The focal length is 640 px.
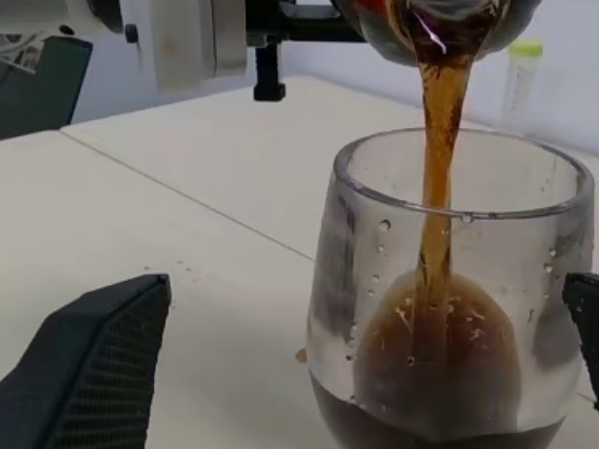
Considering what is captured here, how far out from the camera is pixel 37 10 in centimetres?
22.0

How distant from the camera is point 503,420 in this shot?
13.9cm

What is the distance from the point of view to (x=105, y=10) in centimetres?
21.8

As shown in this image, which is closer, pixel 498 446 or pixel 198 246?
pixel 498 446

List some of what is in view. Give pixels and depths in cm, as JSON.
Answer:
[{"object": "drink", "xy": [436, 146], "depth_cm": 15.3}]

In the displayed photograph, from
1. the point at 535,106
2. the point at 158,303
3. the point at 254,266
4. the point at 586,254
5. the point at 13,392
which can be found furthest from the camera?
the point at 535,106

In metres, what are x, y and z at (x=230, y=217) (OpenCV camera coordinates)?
(-0.054, -0.005, 0.493)

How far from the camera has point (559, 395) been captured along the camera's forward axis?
5.60 inches

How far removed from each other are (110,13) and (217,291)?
212mm

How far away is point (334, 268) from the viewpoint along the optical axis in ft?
0.490

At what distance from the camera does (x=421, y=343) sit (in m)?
0.138

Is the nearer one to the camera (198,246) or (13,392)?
(13,392)

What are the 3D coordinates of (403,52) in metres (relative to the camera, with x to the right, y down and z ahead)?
(0.025, -0.041, 0.151)

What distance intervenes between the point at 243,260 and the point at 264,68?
0.214m

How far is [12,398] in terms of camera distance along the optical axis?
0.210 ft

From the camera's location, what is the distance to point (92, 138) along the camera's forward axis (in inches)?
26.39

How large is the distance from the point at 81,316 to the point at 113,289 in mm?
13

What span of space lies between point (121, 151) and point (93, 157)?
2.8 centimetres
